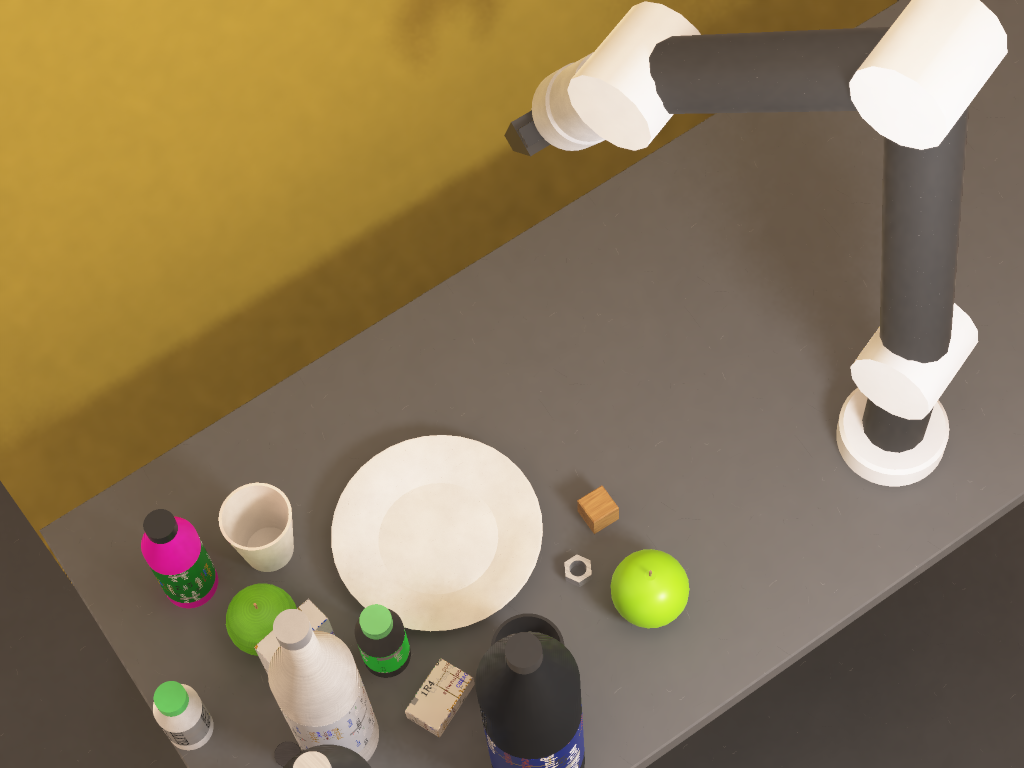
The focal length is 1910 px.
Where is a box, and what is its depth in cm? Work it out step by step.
Location: (439, 697)
Opposite edges: (421, 725), (458, 669)
Size in pixels = sqrt((458 - 421)^2 + (725 - 669)^2) = 67 px
True size ≈ 6.3 cm
Distance from the camera = focal length * true size / size in pixels = 1910 * 6.3 / 67 = 179.6 cm
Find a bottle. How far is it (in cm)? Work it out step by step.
Location: (531, 703)
Opposite edges: (479, 704), (580, 698)
Size in pixels = sqrt((580 - 479)^2 + (704 - 698)^2) = 101 px
True size ≈ 8.4 cm
Distance from the camera = focal length * true size / size in pixels = 1910 * 8.4 / 101 = 158.9 cm
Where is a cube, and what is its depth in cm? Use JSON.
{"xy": [598, 509], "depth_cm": 189.0}
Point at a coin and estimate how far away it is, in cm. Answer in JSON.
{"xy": [285, 752], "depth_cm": 182.1}
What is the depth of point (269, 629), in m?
1.820
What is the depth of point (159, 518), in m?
1.778
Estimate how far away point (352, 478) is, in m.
1.927
